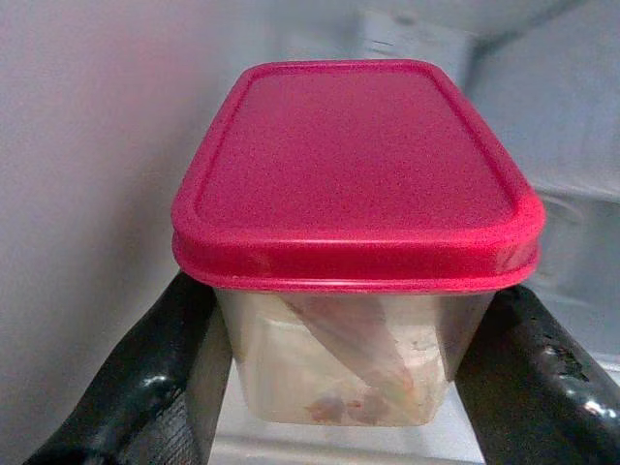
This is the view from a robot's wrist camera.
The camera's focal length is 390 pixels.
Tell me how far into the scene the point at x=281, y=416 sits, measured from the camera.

about 0.09 metres

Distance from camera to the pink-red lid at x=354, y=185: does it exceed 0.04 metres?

yep

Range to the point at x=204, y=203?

about 0.07 metres

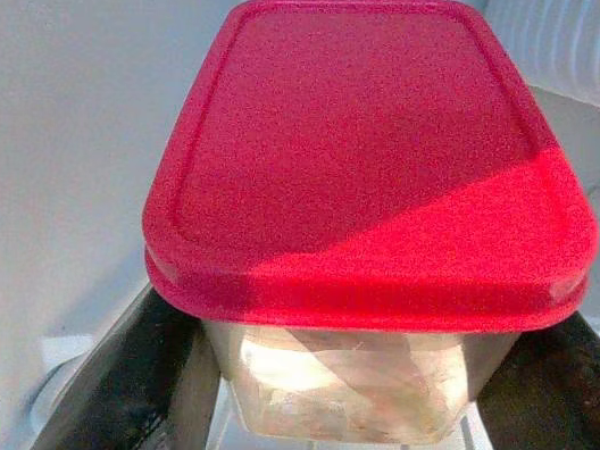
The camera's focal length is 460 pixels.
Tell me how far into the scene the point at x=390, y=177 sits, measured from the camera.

about 0.07 metres

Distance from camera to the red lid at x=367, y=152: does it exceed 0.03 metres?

yep

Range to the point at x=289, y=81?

about 0.09 metres

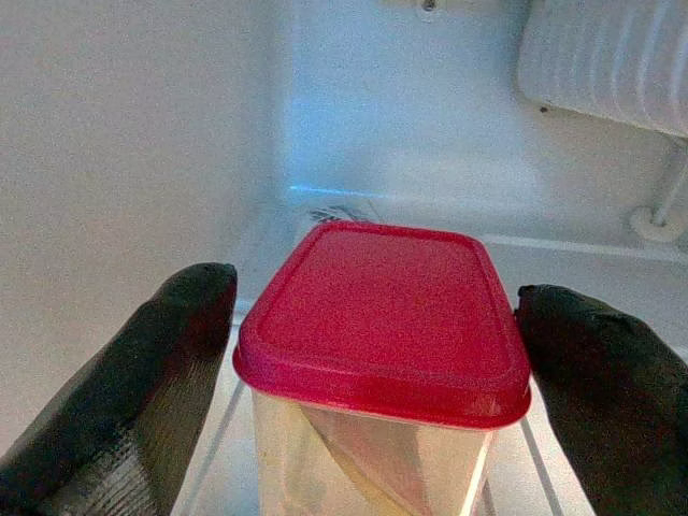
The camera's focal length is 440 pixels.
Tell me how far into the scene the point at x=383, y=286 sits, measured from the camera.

about 0.11 metres

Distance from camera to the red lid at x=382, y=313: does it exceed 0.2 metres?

nope

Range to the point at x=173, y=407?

about 0.07 metres

